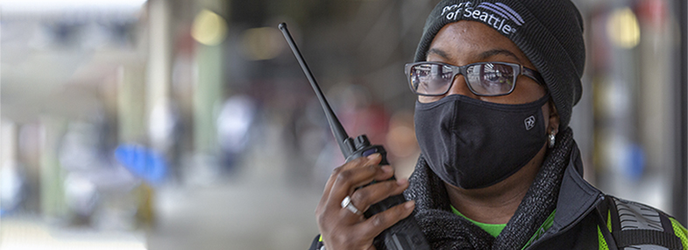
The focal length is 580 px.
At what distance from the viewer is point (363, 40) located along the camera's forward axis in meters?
24.4

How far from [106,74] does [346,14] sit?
1486 cm

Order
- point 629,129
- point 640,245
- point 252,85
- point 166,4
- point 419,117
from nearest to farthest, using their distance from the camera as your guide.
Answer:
1. point 640,245
2. point 419,117
3. point 629,129
4. point 166,4
5. point 252,85

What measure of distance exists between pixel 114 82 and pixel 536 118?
20.2ft

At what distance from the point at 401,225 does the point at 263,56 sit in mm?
27152

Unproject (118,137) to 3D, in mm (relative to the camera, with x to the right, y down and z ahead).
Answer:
(-2650, 144, 6793)

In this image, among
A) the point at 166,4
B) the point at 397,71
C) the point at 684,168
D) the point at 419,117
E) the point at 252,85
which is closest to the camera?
the point at 419,117

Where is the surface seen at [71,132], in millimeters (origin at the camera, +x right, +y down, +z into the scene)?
(-3148, 91, 6668)

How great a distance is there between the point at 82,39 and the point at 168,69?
2.40 m

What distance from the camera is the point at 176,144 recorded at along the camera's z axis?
38.8ft

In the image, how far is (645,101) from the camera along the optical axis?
14.3ft

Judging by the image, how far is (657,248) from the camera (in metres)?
1.25

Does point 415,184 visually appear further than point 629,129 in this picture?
No

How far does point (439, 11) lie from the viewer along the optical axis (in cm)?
149

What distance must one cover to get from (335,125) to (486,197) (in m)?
0.46

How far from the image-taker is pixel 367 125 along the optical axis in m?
8.75

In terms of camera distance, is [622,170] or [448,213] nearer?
[448,213]

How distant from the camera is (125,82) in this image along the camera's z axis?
6.80 meters

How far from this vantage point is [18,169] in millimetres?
6438

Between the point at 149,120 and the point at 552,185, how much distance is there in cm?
624

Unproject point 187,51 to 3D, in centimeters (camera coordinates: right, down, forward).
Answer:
(-359, -169, 1322)

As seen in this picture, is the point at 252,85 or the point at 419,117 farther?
the point at 252,85

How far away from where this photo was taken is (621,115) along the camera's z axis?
4.58 m
